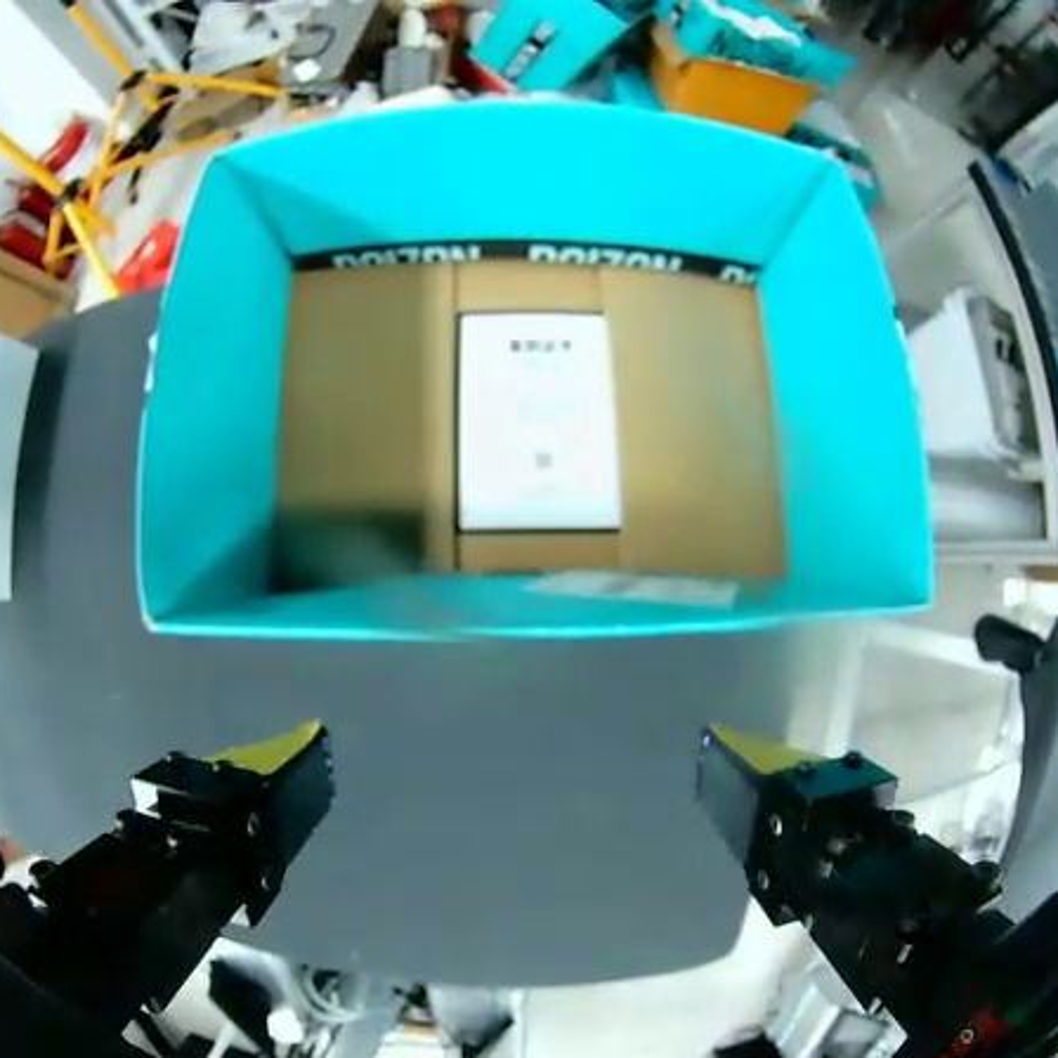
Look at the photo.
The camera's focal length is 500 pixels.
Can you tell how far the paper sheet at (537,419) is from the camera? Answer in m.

Roughly 0.347m.

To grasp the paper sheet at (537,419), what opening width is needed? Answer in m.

Roughly 0.113m.

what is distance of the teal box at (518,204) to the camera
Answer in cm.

Roughly 28.0cm.

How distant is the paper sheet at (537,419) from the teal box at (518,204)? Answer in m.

Roughly 0.158m.

